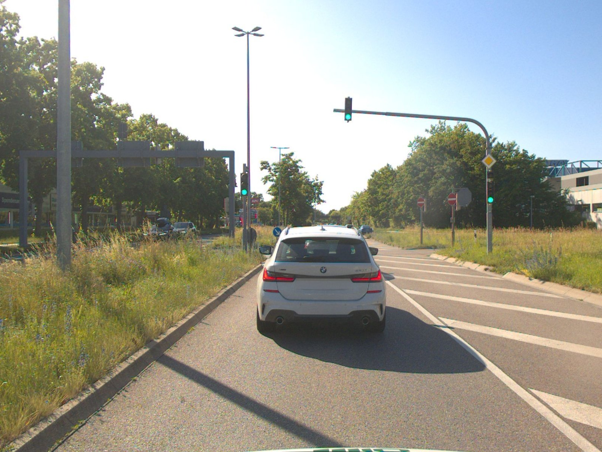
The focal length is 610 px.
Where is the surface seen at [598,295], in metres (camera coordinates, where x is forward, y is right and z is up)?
(12.39, 6.20, -1.39)

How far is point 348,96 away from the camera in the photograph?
22.7 metres

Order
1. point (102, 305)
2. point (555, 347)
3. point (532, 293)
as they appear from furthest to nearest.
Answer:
point (532, 293) > point (102, 305) > point (555, 347)

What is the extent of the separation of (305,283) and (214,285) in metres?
5.36

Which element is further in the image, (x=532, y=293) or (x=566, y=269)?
(x=566, y=269)

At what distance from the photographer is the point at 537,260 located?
16.6 meters

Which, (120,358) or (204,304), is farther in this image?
(204,304)

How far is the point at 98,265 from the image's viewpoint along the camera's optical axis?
11977mm

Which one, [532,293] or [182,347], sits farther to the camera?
[532,293]

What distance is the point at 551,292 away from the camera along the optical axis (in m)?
13.9

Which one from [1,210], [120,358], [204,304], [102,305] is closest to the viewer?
[120,358]

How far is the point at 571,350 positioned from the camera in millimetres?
7380

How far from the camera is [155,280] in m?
11.3

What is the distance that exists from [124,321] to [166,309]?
143cm

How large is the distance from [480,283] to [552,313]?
534 cm

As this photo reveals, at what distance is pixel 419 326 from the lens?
9.11m

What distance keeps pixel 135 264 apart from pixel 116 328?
541 centimetres

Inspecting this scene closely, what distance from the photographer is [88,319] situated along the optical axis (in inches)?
314

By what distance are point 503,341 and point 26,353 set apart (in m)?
5.72

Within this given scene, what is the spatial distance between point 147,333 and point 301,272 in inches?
79.0

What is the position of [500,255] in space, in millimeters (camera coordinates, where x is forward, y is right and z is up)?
(21897, 7298, -1019)

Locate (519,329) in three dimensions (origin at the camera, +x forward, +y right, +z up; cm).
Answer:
(891, 325, -146)

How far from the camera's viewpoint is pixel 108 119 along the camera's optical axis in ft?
207
